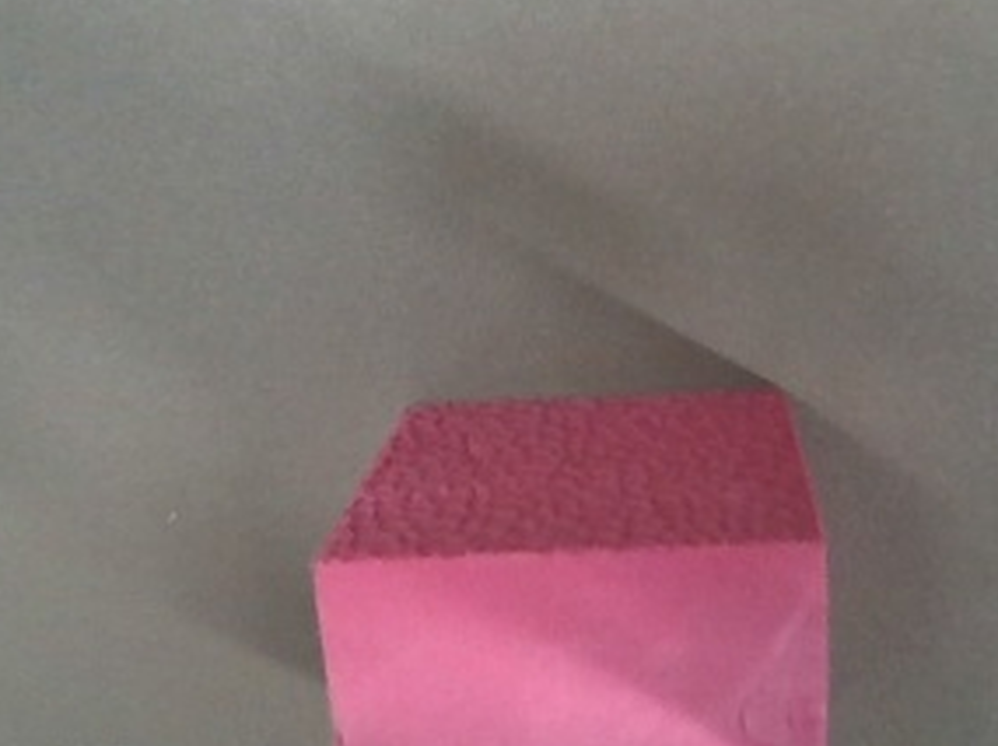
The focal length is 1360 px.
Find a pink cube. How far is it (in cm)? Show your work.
Location: (579, 733)
Edges: (330, 695), (827, 683)
Size in the image = √((827 − 330)² + (695 − 683)²) = 497 px
Real size ≈ 5.9 cm
Depth = focal length × real size ÷ size in the image = 1360 × 5.9 ÷ 497 = 16.1 cm
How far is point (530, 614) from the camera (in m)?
0.158
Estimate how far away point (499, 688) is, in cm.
16.0
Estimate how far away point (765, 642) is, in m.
0.158
